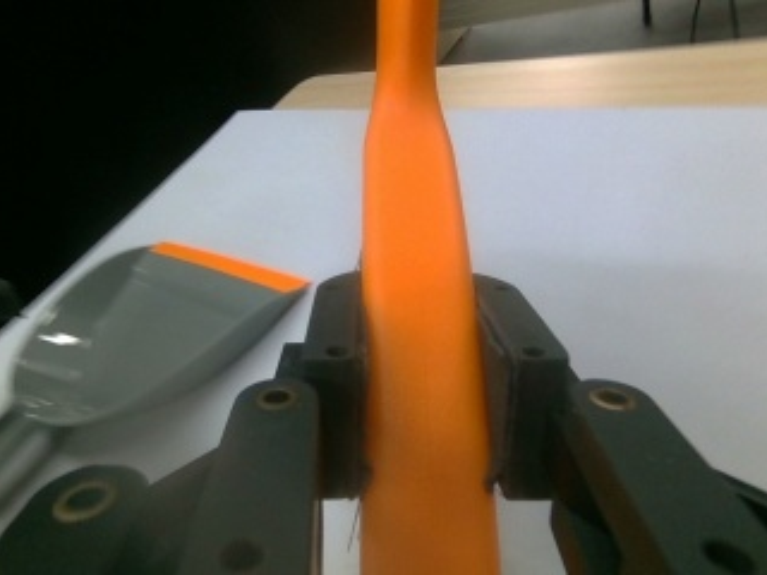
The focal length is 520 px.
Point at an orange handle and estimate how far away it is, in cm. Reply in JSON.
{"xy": [427, 501], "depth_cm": 7.5}
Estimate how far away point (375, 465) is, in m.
0.079
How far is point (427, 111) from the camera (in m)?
0.100
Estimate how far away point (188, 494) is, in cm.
6.3
